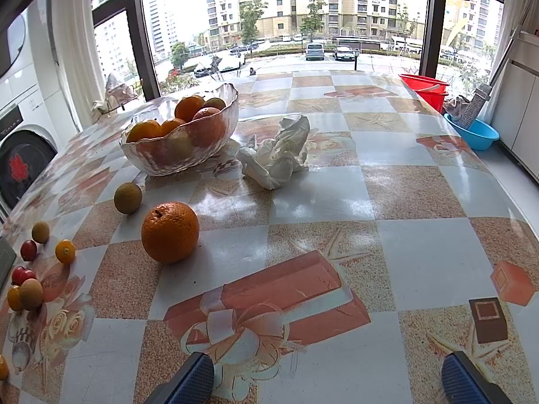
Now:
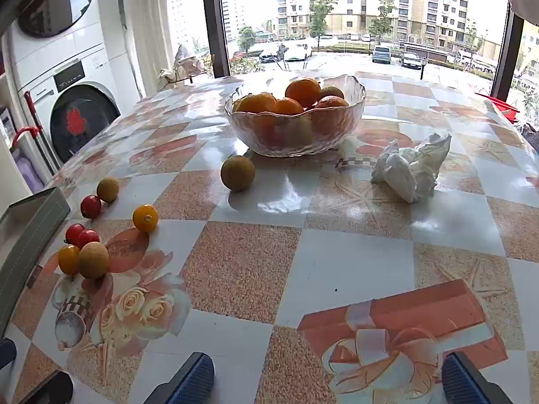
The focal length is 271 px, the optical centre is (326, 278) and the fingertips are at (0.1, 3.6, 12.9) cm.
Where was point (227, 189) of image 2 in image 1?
[122, 213]
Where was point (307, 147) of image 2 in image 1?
[186, 160]
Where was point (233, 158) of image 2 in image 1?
[121, 187]
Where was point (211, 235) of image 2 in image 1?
[111, 255]
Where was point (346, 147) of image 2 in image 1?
[226, 152]
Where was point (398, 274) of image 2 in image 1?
[251, 258]
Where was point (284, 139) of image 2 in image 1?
[165, 157]
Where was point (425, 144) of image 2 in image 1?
[280, 130]
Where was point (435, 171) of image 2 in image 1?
[297, 154]
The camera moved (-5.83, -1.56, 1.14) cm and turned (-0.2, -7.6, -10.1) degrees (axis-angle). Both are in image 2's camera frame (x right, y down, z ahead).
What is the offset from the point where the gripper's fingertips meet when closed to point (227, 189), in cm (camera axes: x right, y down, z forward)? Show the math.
Same point in image 1: (122, 213)
Lens distortion: too large to triangulate
Depth by eye ≈ 18.7 cm
Right of the camera ≈ -7.4 cm
Down from the camera ≈ -6.7 cm
From the fingertips = (right, down, depth) − fingertips = (-7.4, -6.7, 18.7) − (0.1, 3.6, 12.9) = (-7.5, -10.3, 5.8) cm
Between the fingers? no
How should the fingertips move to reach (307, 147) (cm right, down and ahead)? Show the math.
Same point in image 1: (186, 160)
Lens distortion: too large to triangulate
Depth by eye ≈ 19.1 cm
Right of the camera ≈ -1.5 cm
Down from the camera ≈ -10.1 cm
From the fingertips = (right, down, depth) − fingertips = (-1.5, -10.1, 19.1) − (0.1, 3.6, 12.9) = (-1.6, -13.7, 6.2) cm
Between the fingers? no
